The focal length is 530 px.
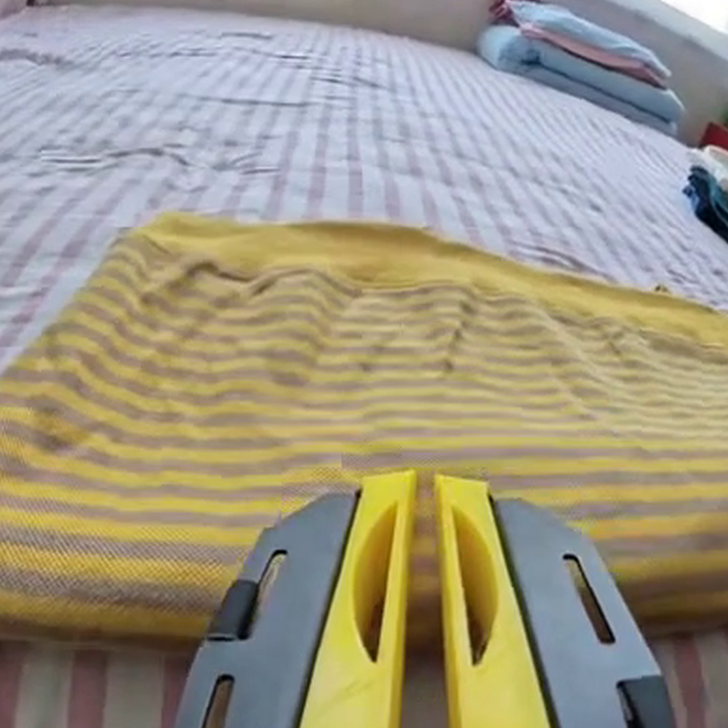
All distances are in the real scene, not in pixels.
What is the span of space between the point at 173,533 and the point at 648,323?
1.513 ft

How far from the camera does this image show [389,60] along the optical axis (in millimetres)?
1395

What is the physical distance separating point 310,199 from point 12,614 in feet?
1.61

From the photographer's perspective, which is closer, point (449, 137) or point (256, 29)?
point (449, 137)

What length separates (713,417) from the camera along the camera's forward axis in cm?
36.2

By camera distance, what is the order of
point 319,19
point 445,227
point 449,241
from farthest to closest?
point 319,19 > point 445,227 > point 449,241

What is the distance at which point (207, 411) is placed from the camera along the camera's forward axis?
295mm

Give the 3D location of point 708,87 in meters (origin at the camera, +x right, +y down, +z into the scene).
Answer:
(1.670, -1.503, 2.191)

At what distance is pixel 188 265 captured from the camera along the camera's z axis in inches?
15.21

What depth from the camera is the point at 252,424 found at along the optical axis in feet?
0.96

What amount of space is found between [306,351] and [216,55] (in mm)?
1140

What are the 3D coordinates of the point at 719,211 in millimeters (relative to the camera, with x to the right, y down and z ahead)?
(688, -338, 899)

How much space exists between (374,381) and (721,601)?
24.0 centimetres

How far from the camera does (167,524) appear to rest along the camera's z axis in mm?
221

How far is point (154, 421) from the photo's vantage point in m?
0.28

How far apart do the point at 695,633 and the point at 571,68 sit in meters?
1.97

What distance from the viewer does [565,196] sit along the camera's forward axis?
788 mm

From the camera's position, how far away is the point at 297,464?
274mm

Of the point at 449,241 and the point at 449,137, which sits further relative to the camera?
the point at 449,137

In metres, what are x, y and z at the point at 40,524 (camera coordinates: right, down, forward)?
(-0.141, 0.062, 0.197)

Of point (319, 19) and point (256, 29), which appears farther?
point (319, 19)

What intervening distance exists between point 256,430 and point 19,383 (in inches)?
5.36

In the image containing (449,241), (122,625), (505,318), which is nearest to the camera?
(122,625)
